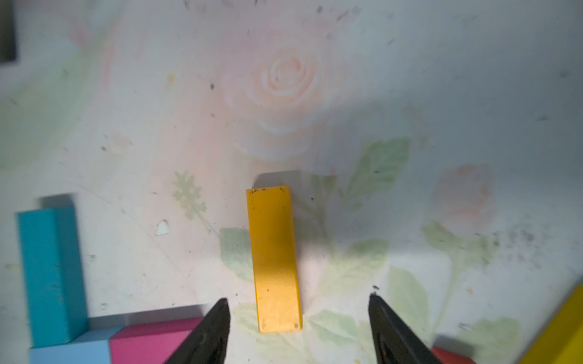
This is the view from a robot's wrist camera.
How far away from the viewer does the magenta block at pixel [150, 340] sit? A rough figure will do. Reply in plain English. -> The magenta block at pixel [150, 340] appears at a camera distance of 14 centimetres.
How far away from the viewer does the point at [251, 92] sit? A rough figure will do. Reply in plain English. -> The point at [251, 92] appears at a camera distance of 15 centimetres.
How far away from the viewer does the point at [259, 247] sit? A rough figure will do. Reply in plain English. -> The point at [259, 247] appears at a camera distance of 14 centimetres.
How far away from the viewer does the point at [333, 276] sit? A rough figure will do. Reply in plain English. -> The point at [333, 276] appears at a camera distance of 15 centimetres.
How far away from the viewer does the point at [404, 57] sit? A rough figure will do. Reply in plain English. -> The point at [404, 57] appears at a camera distance of 15 centimetres.
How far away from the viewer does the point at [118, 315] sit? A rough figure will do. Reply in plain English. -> The point at [118, 315] appears at a camera distance of 16 centimetres.
